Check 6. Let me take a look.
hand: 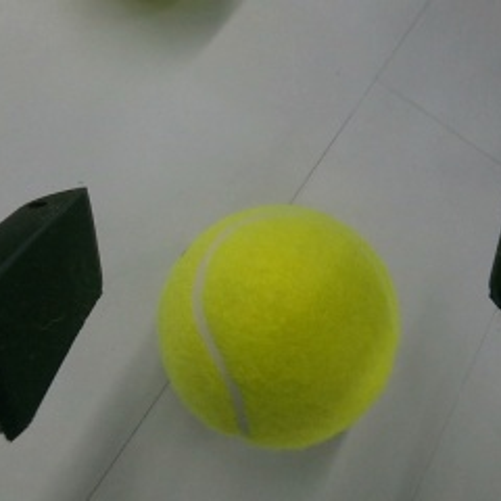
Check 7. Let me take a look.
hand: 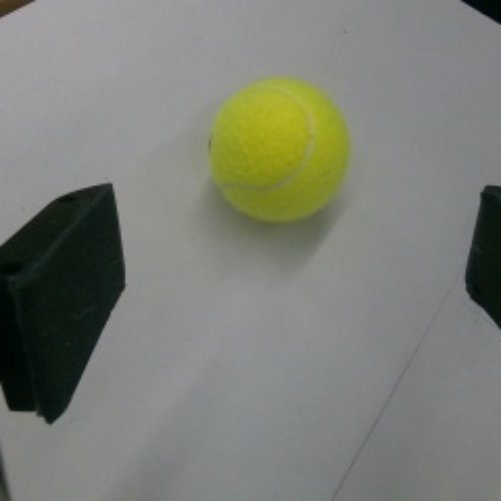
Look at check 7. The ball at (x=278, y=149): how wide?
I'd estimate 6.3cm.

